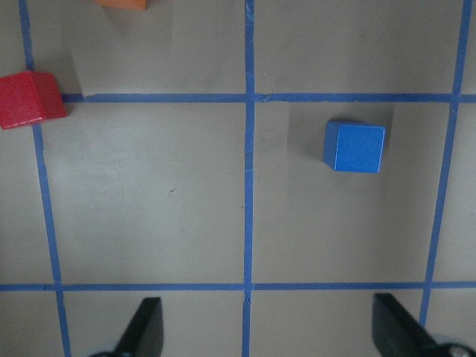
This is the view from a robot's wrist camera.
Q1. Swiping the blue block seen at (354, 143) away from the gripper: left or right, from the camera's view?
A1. Right

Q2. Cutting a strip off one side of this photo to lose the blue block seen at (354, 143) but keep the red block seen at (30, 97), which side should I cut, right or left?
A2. Right

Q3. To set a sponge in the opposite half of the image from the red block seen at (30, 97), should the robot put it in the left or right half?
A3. Right

